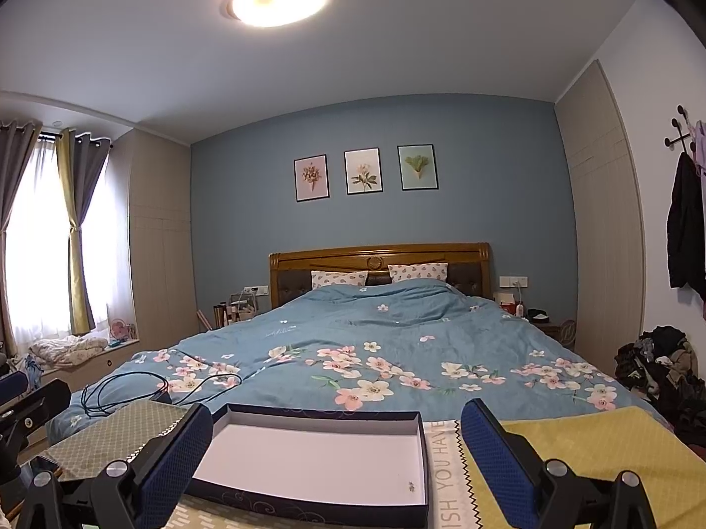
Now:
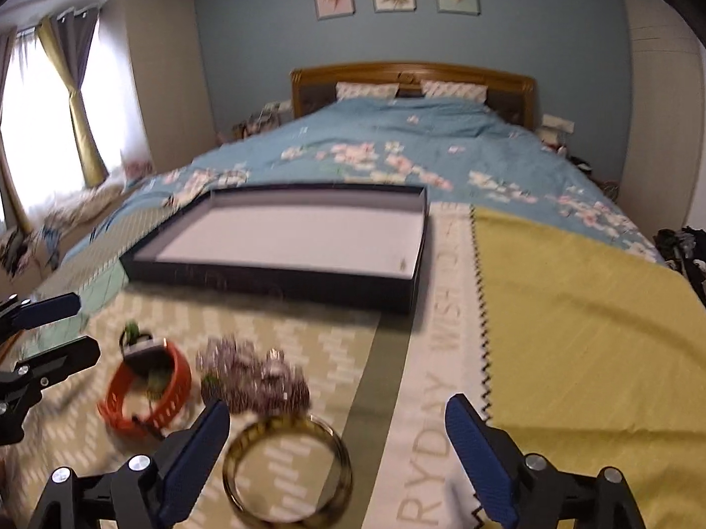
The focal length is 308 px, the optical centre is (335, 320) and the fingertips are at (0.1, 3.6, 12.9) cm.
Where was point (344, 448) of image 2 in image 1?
out of view
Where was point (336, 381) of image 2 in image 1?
out of view
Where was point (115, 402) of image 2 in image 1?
out of view
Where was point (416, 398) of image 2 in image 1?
out of view
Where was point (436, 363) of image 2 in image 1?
out of view
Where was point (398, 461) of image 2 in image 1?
out of view
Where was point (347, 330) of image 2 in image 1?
out of view
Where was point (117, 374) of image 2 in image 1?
out of view
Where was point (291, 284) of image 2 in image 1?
[335, 516]
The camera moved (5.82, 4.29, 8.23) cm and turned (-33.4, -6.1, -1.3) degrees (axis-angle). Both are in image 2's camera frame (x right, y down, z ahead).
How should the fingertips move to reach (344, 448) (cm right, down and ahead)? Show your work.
Same point in image 1: out of view, so can't triangulate
Estimated depth ≈ 14.2 cm
Right of the camera ≈ 0.5 cm
Down from the camera ≈ 6.3 cm
From the fingertips = (right, down, depth) − fingertips = (0.5, 6.3, 14.2) − (0.1, 3.6, 12.9) = (0.4, 2.7, 1.3) cm
Between the fingers? no
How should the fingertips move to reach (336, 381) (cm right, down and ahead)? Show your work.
Same point in image 1: out of view, so can't triangulate
Estimated depth ≈ 17.4 cm
Right of the camera = (x − centre x) × depth ÷ focal length = (336 − 335) × 17.4 ÷ 308 = 0.1 cm
Down from the camera = (y − centre y) × depth ÷ focal length = (381 − 320) × 17.4 ÷ 308 = 3.4 cm
From the fingertips = (right, down, depth) − fingertips = (0.1, 3.4, 17.4) − (0.1, 3.6, 12.9) = (0.0, -0.2, 4.5) cm
Between the fingers? no
